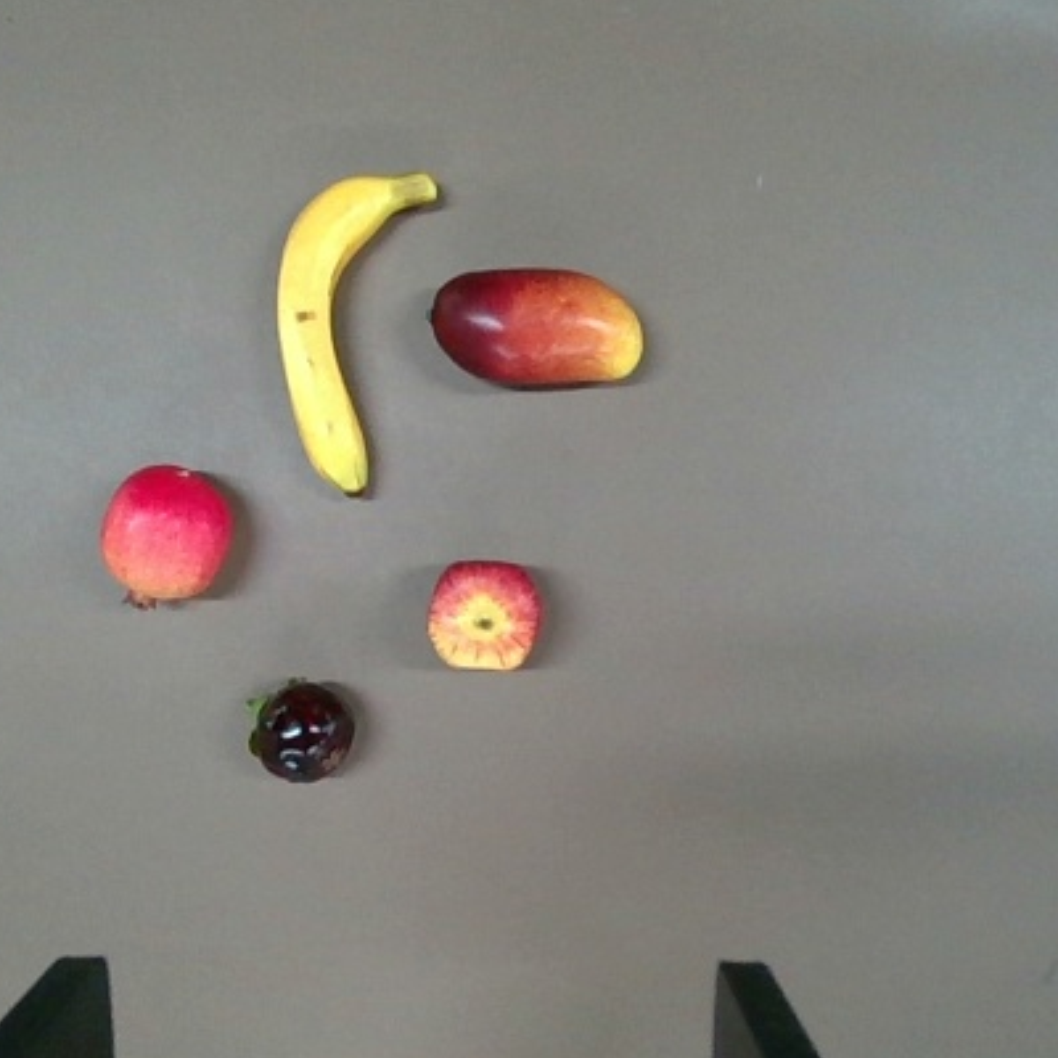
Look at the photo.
The apple at 488,609 is roughly 2.5 in across.
The real-world width of the small dark red fruit at 300,723 is close to 2.4 in.
The straight-line distance between the apple at 488,609 and the small dark red fruit at 300,723 is 5.2 in.
